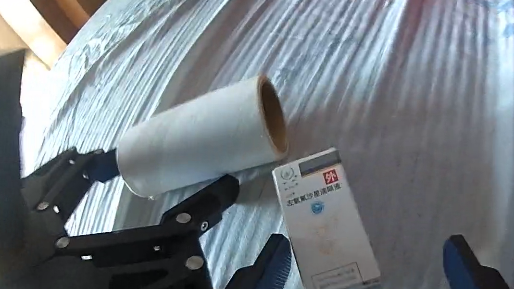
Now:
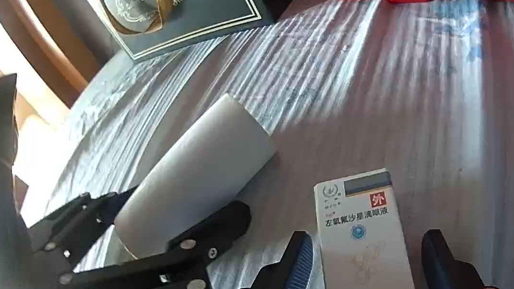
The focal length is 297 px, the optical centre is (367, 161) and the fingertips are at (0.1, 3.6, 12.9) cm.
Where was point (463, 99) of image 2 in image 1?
[498, 69]
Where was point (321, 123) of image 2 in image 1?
[365, 71]
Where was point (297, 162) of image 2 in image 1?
[342, 104]
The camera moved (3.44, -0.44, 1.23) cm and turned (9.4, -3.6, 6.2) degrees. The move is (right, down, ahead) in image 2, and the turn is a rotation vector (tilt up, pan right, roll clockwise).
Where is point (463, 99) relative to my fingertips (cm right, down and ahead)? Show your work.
Same point in image 1: (498, 69)
Lens distortion: too large to triangulate
Depth ~ 16.2 cm
Right of the camera ~ 5.5 cm
Down from the camera ~ -3.6 cm
Offset = (right, down, depth) - fingertips = (5.5, -3.6, 16.2) - (0.1, 3.6, 12.9) = (5.4, -7.2, 3.3) cm
Between the fingers? no
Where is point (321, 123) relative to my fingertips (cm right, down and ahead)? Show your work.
Same point in image 1: (365, 71)
Lens distortion: small
Corrected for the turn = (365, 71) rotated by (-9.4, 3.6, -6.2) degrees = (377, 122)
Shift in x = 377 - 321 = 56 px
Pixels from centre = 377 - 367 = 10 px
Depth = (focal length * move right - pixels from centre * move ahead) / shift = (297 * 3.44 - 10 * 1.23) / 56 = (1021.68 - 12.3) / 56 = 1009.38 / 56 = 18.0 cm
Right of the camera = (x - centre x) * depth / focal length = (321 - 367) * 18.0 / 297 = -2.8 cm
Down from the camera = (y - centre y) * depth / focal length = (123 - 161) * 18.0 / 297 = -2.3 cm
Offset = (right, down, depth) - fingertips = (-2.8, -2.3, 18.0) - (0.1, 3.6, 12.9) = (-2.9, -5.9, 5.1) cm
Between the fingers? no
